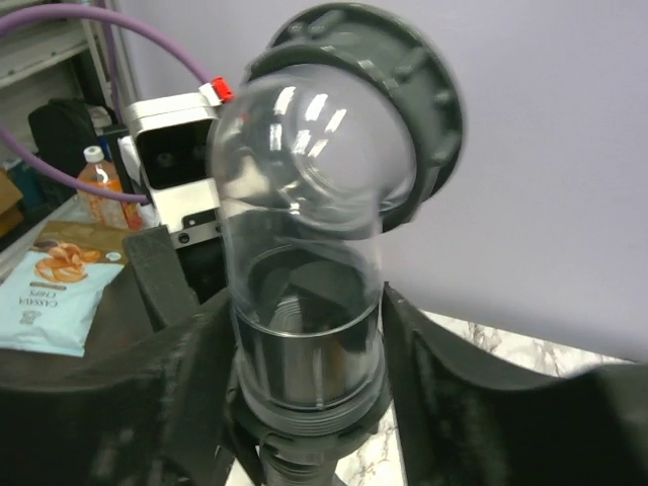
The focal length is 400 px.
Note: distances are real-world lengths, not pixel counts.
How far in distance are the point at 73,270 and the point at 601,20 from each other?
35.42 inches

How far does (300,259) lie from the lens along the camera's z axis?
107mm

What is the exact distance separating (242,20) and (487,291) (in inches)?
24.57

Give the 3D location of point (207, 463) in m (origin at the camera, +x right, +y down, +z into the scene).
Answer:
(-0.031, 0.057, 0.103)

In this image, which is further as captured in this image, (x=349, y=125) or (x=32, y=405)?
(x=349, y=125)

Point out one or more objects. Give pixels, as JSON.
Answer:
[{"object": "clear elbow", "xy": [305, 244]}, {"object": "grey ring nut", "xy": [405, 91]}]

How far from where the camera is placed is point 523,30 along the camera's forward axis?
0.479m

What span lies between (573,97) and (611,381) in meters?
0.597

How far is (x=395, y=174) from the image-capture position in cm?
10.4

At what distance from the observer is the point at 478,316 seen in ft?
2.648

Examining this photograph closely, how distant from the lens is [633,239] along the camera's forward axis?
619mm

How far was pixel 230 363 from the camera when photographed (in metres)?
0.129

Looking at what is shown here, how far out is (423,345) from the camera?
0.090m

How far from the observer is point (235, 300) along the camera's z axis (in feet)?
0.407

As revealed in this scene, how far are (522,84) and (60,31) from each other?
9.208 feet

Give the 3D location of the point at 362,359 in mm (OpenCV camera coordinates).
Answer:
(12, 38, 133)

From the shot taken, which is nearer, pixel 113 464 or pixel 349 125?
pixel 113 464

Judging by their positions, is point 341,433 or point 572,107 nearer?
point 341,433
